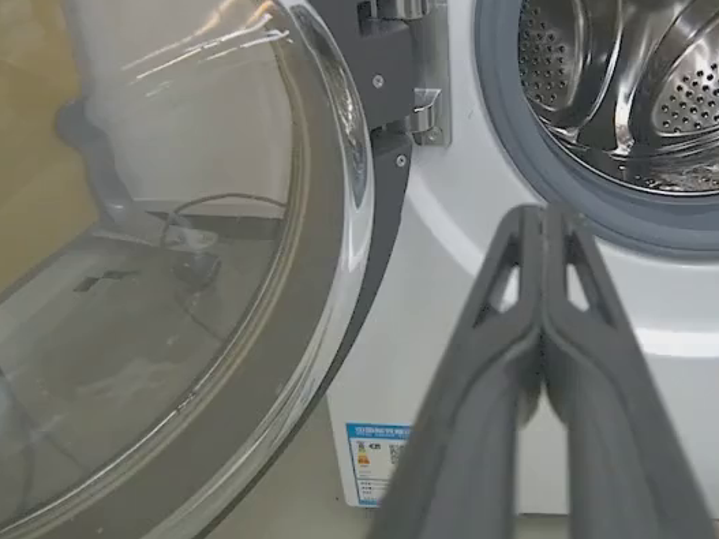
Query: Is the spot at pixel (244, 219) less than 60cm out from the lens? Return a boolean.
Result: true
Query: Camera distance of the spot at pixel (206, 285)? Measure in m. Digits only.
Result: 0.354
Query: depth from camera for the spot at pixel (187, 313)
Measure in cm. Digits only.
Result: 35.5
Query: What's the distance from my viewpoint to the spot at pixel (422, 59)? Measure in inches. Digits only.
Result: 17.0
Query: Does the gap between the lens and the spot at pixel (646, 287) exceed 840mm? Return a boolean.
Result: false
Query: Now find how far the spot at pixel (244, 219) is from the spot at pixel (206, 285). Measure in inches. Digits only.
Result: 1.5
